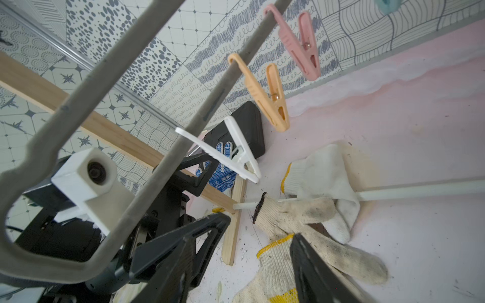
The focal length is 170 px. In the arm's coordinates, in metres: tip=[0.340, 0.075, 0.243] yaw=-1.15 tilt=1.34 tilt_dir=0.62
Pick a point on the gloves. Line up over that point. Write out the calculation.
Gloves: pixel (302, 215)
Where the gripper would land: (353, 298)
Error right in the image ≈ -0.027 m
Error up in the image ≈ 0.097 m
Image right, in the arm's axes = (cos(yaw), sin(yaw)) = (cos(-1.15), sin(-1.15)) = (0.408, -0.913)
Image up, in the arm's axes = (-sin(yaw), cos(yaw)) = (0.913, 0.408)
Move = error right · image right + error up · image up = -0.027 · (0.408, -0.913) + 0.097 · (0.913, 0.408) = (0.078, 0.064) m
New position = tip + move = (0.340, 0.075) + (0.078, 0.064) = (0.418, 0.139) m
Length of the move = √(0.078² + 0.064²) = 0.101 m
Lined up to begin with (within 0.02 m)? 0.101 ≥ 0.02, so no
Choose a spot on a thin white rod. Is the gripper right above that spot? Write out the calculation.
Thin white rod: pixel (420, 191)
Where the gripper would land: (353, 298)
Error right in the image ≈ 0.125 m
Error up in the image ≈ 0.093 m
Image right, in the arm's axes = (cos(yaw), sin(yaw)) = (cos(-1.15), sin(-1.15)) = (0.408, -0.913)
Image up, in the arm's axes = (-sin(yaw), cos(yaw)) = (0.913, 0.408)
Move = error right · image right + error up · image up = 0.125 · (0.408, -0.913) + 0.093 · (0.913, 0.408) = (0.136, -0.076) m
New position = tip + move = (0.340, 0.075) + (0.136, -0.076) = (0.476, -0.001) m
Length of the move = √(0.136² + (-0.076)²) = 0.156 m
Lined up (within 0.02 m)? 0.156 ≥ 0.02, so no
